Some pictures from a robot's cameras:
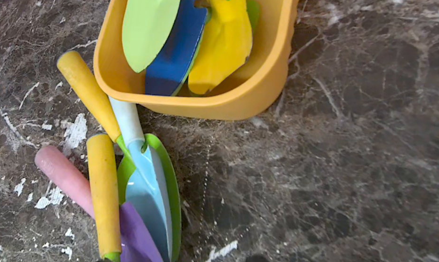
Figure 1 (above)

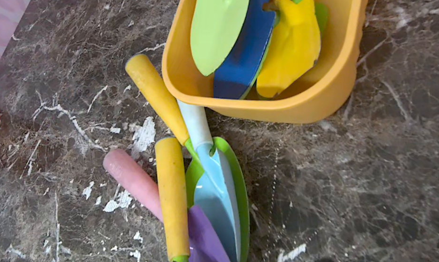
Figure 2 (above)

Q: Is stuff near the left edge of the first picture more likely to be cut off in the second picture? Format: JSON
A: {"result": "no"}
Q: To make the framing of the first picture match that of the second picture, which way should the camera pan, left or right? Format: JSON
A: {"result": "left"}
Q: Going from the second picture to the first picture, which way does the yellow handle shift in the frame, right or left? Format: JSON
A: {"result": "left"}
